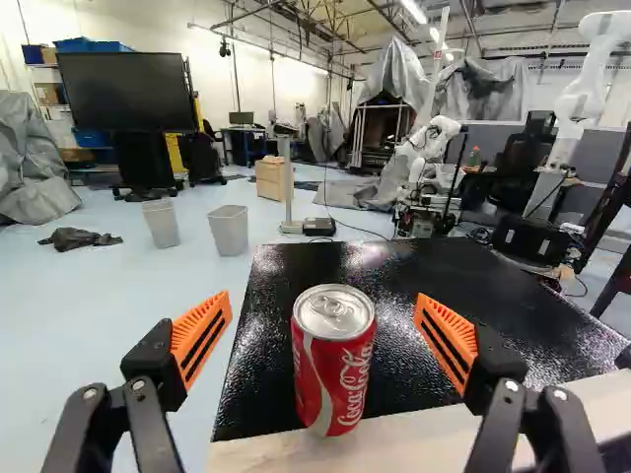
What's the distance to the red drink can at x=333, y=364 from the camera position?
0.15 meters
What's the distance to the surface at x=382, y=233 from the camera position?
2.66 meters
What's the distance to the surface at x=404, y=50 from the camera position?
4.32 meters
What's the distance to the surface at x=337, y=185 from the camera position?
4.43 meters
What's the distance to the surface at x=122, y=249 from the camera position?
2.12 meters
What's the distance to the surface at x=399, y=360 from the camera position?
0.26 meters
